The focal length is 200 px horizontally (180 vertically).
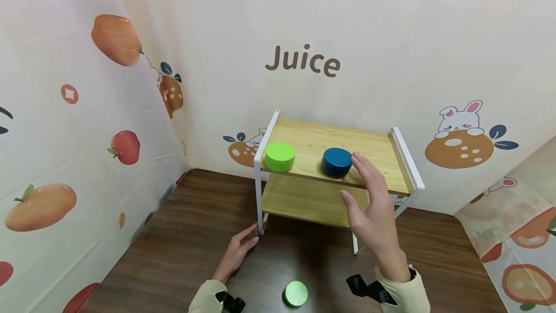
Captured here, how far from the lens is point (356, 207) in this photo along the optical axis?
0.314 metres

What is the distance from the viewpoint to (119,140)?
47.8 centimetres

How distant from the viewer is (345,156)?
359 millimetres

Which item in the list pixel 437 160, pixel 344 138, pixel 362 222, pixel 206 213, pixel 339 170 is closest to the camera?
pixel 362 222

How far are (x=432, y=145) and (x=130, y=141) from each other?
780 millimetres

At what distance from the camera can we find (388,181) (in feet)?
1.243

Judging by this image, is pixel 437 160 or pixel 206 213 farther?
pixel 206 213

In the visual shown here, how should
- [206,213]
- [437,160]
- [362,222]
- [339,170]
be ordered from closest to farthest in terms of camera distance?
[362,222]
[339,170]
[437,160]
[206,213]

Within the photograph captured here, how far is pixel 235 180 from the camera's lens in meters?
0.750

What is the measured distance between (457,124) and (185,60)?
2.158 feet

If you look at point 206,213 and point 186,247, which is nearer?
point 186,247

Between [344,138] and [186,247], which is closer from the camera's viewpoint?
[344,138]

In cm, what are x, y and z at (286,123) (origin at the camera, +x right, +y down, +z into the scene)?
(2.0, -9.2, 49.8)

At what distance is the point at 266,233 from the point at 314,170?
33.1 centimetres

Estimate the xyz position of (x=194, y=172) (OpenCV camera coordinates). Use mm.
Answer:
(-319, 65, 773)

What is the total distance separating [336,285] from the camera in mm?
512

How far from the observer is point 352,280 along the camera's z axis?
0.340 m

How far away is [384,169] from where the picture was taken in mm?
396

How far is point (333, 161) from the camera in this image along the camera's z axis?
0.353 meters

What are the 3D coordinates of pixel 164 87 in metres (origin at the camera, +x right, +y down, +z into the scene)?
(-0.310, -0.210, 0.550)

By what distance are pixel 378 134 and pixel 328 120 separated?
0.124 m

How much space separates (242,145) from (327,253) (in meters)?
0.425

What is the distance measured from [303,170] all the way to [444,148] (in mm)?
418
